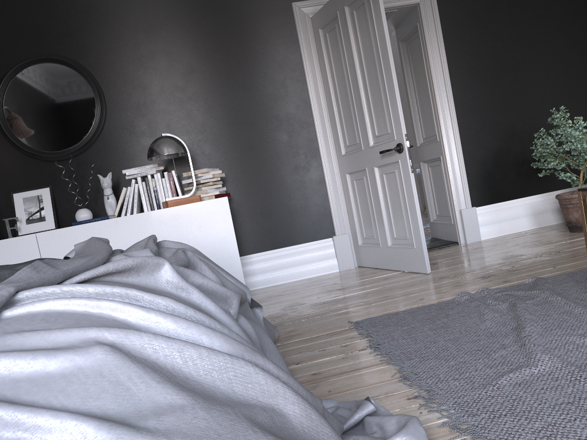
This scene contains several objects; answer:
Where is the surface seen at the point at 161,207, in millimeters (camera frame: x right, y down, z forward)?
(-1111, -190, 4292)

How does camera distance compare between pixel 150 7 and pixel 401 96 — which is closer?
pixel 150 7

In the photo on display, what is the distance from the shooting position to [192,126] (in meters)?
4.62

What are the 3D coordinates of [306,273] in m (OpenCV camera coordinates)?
(0.12, 0.41, 4.77)

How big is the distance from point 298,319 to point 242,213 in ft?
5.55

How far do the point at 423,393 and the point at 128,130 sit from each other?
12.0 ft

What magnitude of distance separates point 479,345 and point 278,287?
2.56 metres

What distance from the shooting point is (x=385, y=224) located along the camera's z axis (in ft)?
14.1

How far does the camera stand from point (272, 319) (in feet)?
11.2

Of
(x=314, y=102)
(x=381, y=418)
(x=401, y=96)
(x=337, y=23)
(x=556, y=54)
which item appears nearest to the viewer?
(x=381, y=418)

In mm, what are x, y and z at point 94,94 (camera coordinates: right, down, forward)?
(-1739, -1185, 4449)

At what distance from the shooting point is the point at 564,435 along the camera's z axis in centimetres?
140

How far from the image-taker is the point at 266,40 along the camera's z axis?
468 cm

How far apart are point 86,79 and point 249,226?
1909 millimetres

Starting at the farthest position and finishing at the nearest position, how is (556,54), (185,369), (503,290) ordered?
(556,54) → (503,290) → (185,369)

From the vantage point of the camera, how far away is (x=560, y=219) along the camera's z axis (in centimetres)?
511

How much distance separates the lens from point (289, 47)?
4708 mm

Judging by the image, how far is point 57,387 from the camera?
0.83m

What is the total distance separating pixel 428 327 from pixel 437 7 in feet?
11.7

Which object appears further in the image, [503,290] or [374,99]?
[374,99]

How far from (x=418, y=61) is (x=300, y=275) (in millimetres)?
2523

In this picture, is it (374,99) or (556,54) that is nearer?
(374,99)

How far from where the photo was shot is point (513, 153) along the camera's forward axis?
16.6 ft
